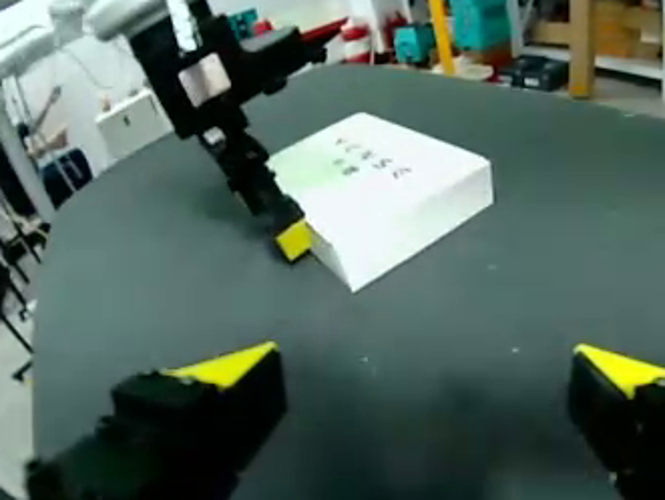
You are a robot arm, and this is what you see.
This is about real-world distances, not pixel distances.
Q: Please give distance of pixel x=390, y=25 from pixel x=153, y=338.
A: 3577 mm
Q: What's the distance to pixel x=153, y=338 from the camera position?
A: 342 mm
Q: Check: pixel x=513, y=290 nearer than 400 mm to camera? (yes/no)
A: Yes
